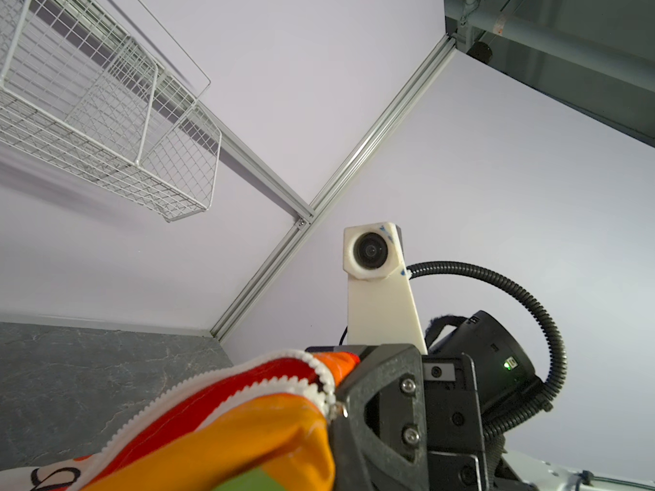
From the viewpoint of this photo, the white zipper at [328, 386] is 9.5 cm away.
Depth-wise, of point [349, 136] and point [381, 13], the nearer is point [381, 13].
The camera is separated from point [238, 272] by 79.9 cm.
Measured from the camera, the farther of point [607, 338] and point [425, 180] is point [425, 180].
